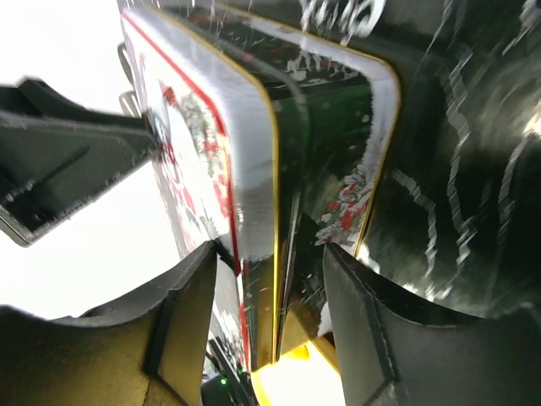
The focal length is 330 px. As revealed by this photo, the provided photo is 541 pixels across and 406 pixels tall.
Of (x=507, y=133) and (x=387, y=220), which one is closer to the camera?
(x=507, y=133)

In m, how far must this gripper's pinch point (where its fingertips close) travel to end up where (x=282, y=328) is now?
0.037

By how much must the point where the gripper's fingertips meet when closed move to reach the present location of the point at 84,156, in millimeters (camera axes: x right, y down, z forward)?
(-101, -47, 29)

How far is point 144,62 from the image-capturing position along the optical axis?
0.165 meters

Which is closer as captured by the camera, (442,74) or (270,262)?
(442,74)

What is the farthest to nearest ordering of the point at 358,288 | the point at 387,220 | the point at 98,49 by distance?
the point at 98,49
the point at 387,220
the point at 358,288

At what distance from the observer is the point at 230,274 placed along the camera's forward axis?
4.06 inches

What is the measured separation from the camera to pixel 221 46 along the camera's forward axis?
12.8 cm

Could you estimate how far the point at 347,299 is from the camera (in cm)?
8.2

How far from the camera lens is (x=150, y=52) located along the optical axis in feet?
0.479

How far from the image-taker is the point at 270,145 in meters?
0.097

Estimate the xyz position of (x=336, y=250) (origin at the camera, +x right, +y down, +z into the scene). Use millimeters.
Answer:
(25, 17, 131)

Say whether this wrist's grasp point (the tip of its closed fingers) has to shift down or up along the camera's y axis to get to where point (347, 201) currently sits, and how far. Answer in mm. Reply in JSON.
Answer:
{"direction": "up", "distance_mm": 21}

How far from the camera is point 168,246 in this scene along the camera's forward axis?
0.749m

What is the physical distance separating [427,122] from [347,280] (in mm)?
62

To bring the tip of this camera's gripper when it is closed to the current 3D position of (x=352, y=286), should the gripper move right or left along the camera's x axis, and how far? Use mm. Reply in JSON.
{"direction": "right", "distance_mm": 24}

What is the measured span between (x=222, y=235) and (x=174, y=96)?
0.058m

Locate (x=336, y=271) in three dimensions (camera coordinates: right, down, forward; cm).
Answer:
(2.1, 2.2, 11.1)

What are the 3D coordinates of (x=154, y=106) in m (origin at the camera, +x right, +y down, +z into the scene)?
(-0.062, -0.052, 0.171)

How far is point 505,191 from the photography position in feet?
0.321

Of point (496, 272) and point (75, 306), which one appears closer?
point (496, 272)

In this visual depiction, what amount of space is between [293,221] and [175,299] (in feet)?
0.174

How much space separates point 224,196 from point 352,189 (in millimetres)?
52

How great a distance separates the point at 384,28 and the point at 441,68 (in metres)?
0.028

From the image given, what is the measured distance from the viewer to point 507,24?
86 millimetres

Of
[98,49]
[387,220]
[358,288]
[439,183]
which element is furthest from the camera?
[98,49]

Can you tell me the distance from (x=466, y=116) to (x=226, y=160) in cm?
7.5
